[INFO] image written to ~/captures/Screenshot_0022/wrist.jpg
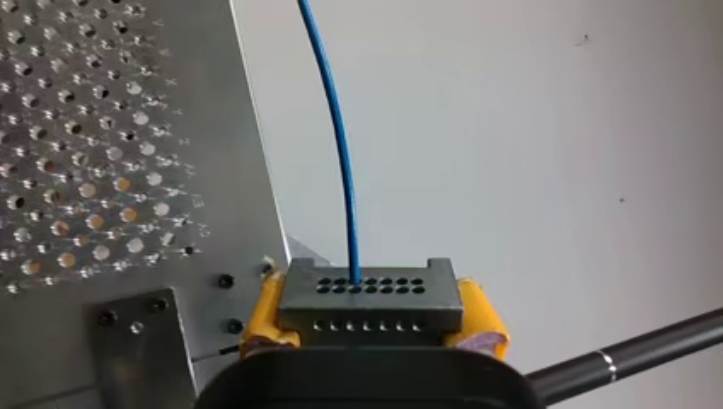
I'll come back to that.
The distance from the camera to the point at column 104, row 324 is 32 cm.
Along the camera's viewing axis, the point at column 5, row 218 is 31 cm out.
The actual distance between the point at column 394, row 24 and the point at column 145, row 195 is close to 54 cm.
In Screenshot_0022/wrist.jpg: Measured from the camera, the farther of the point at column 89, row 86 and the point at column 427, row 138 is the point at column 427, row 138.
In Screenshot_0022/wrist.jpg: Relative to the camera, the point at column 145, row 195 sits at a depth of 33 cm.
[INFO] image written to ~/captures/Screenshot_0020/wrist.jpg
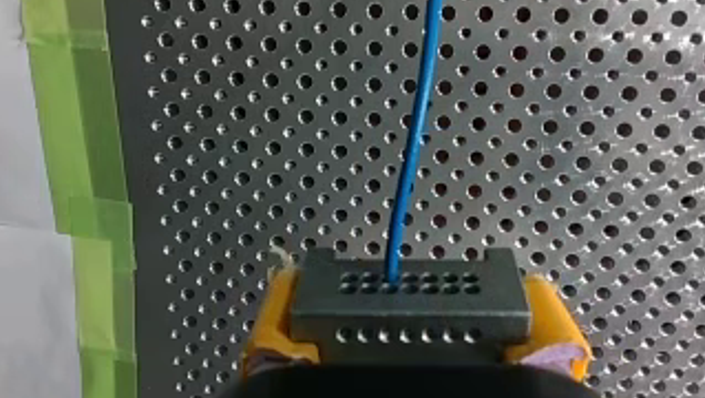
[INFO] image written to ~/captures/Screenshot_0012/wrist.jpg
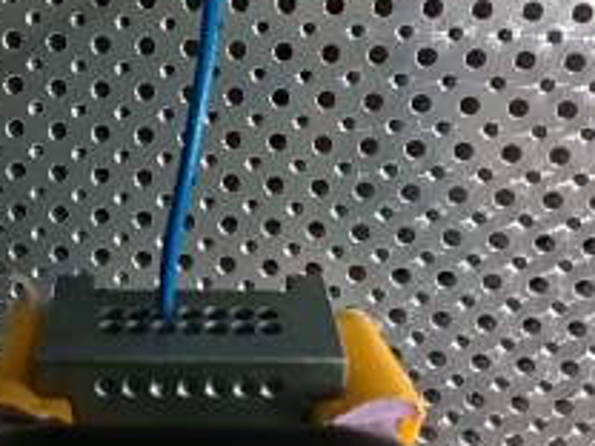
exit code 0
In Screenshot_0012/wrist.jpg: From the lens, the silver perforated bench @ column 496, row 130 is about 39 cm away.
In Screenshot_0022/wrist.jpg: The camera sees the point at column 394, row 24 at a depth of 77 cm.
